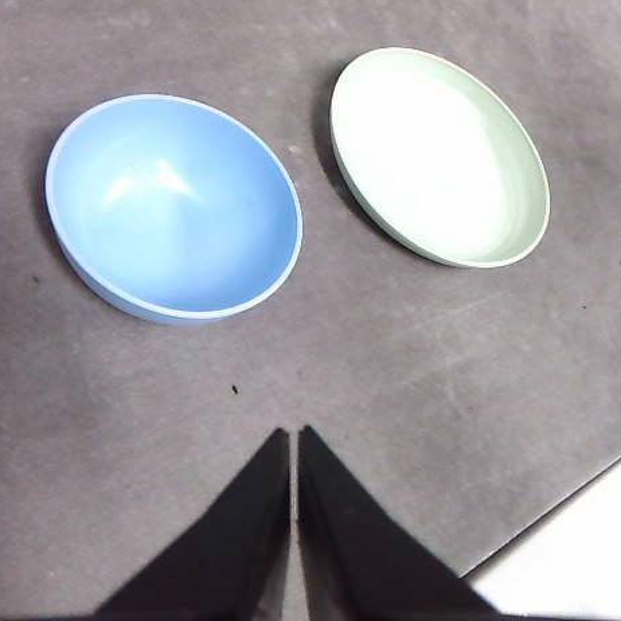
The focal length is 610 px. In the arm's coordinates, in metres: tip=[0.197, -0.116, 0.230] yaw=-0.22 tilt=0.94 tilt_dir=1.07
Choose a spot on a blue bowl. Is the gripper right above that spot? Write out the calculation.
Blue bowl: pixel (175, 207)
Spot straight below the gripper: (140, 570)
Gap right in the picture ≈ -0.008 m, ignoring height (the point only appears right of the landing spot because of the viewpoint)
Gap up in the picture ≈ 0.203 m
Picture right, in the arm's axes = (cos(yaw), sin(yaw)) = (cos(-0.22), sin(-0.22)) = (0.976, -0.218)
Picture up, in the arm's axes = (-sin(yaw), cos(yaw)) = (0.218, 0.976)
Move = gap right × picture right + gap up × picture up = -0.008 × (0.976, -0.218) + 0.203 × (0.218, 0.976) = (0.036, 0.200) m
Target = tip + move = (0.197, -0.116) + (0.036, 0.200) = (0.233, 0.084) m
Distance to move = √(0.036² + 0.200²) = 0.203 m
Lined up (within 0.02 m)? 0.203 ≥ 0.02, so no
